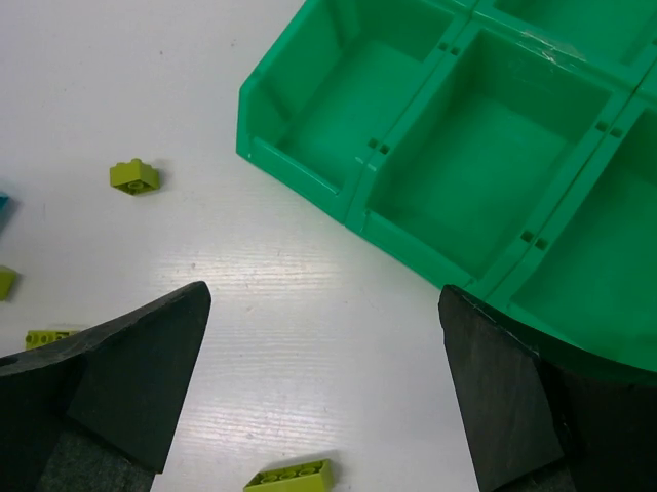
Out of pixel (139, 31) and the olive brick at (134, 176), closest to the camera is the olive brick at (134, 176).
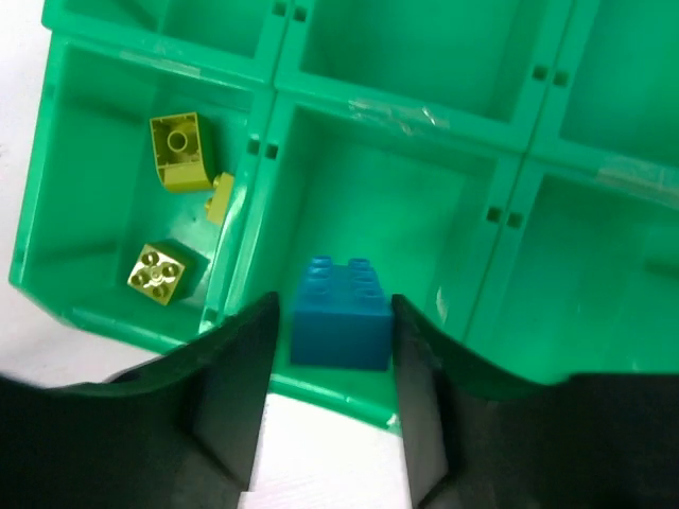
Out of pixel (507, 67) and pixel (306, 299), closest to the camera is pixel (306, 299).
